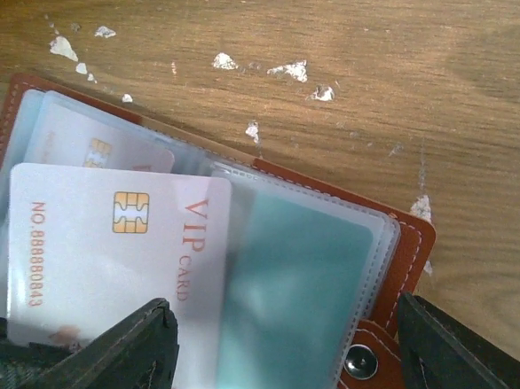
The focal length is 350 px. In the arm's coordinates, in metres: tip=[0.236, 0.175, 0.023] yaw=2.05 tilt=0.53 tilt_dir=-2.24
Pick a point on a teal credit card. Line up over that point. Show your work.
Teal credit card: at (298, 259)
Spot straight below the gripper: (287, 317)
Gap right in the picture ≈ 0.004 m
Gap up in the picture ≈ 0.017 m
Picture right, in the arm's axes = (cos(yaw), sin(yaw)) = (cos(2.05), sin(2.05)) = (-0.461, 0.887)
Picture up, in the arm's axes = (-sin(yaw), cos(yaw)) = (-0.887, -0.461)
Move = gap right * picture right + gap up * picture up = 0.004 * (-0.461, 0.887) + 0.017 * (-0.887, -0.461) = (-0.017, -0.004) m
New position = tip + move = (0.236, 0.175) + (-0.017, -0.004) = (0.219, 0.171) m
Length of the move = sqrt((-0.017)^2 + (-0.004)^2) = 0.017 m
Lined up before moving (within 0.02 m)? 0.017 < 0.02, so yes
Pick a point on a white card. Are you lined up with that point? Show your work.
White card: at (105, 241)
Spot straight below the gripper: (287, 317)
Gap right in the picture ≈ -0.046 m
Gap up in the picture ≈ 0.022 m
Picture right, in the arm's axes = (cos(yaw), sin(yaw)) = (cos(2.05), sin(2.05)) = (-0.461, 0.887)
Picture up, in the arm's axes = (-sin(yaw), cos(yaw)) = (-0.887, -0.461)
Move = gap right * picture right + gap up * picture up = -0.046 * (-0.461, 0.887) + 0.022 * (-0.887, -0.461) = (0.002, -0.051) m
New position = tip + move = (0.236, 0.175) + (0.002, -0.051) = (0.238, 0.124) m
Length of the move = sqrt(0.002^2 + (-0.051)^2) = 0.051 m
Lined up (within 0.02 m)? 0.051 >= 0.02, so no
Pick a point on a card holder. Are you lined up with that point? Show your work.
Card holder: at (375, 331)
Spot straight below the gripper: (287, 317)
Gap right in the picture ≈ 0.024 m
Gap up in the picture ≈ -0.004 m
Picture right, in the arm's axes = (cos(yaw), sin(yaw)) = (cos(2.05), sin(2.05)) = (-0.461, 0.887)
Picture up, in the arm's axes = (-sin(yaw), cos(yaw)) = (-0.887, -0.461)
Move = gap right * picture right + gap up * picture up = 0.024 * (-0.461, 0.887) + (-0.004) * (-0.887, -0.461) = (-0.008, 0.023) m
New position = tip + move = (0.236, 0.175) + (-0.008, 0.023) = (0.228, 0.198) m
Length of the move = sqrt((-0.008)^2 + 0.023^2) = 0.024 m
Lined up (within 0.02 m)? 0.024 >= 0.02, so no
